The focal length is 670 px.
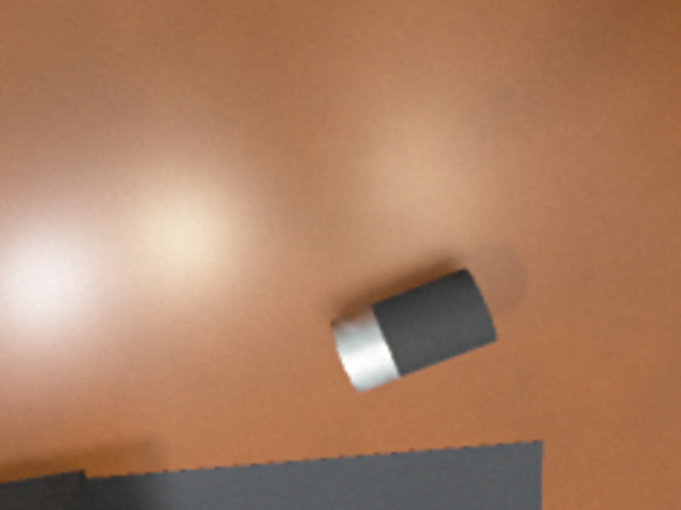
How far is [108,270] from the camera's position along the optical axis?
0.28m

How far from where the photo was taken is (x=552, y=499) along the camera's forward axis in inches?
13.02

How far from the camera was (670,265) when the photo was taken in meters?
0.30

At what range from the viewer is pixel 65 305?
286 mm

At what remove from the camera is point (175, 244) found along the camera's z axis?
28.3 centimetres

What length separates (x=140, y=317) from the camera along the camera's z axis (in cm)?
29.0

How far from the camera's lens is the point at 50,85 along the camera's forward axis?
10.28 inches

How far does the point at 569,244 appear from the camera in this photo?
29.5 centimetres
